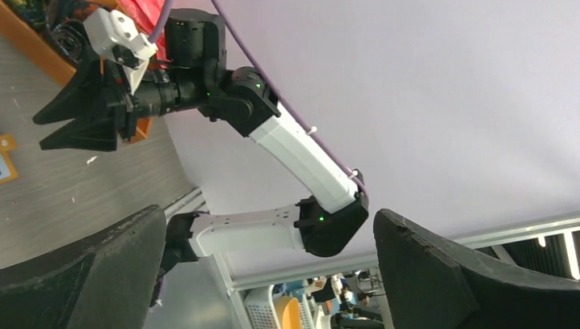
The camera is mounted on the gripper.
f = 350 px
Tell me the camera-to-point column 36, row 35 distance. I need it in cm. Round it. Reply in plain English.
I'd say 52cm.

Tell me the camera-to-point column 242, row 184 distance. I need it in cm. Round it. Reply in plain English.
I'd say 92cm.

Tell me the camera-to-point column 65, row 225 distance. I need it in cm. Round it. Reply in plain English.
I'd say 54cm.

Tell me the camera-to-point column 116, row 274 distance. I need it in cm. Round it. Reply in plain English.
I'd say 10cm.

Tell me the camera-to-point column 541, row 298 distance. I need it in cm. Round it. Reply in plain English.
I'd say 6cm.

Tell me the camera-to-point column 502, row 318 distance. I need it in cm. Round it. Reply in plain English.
I'd say 7cm.

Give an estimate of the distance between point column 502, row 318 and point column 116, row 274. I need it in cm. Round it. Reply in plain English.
Best guess: 10cm.

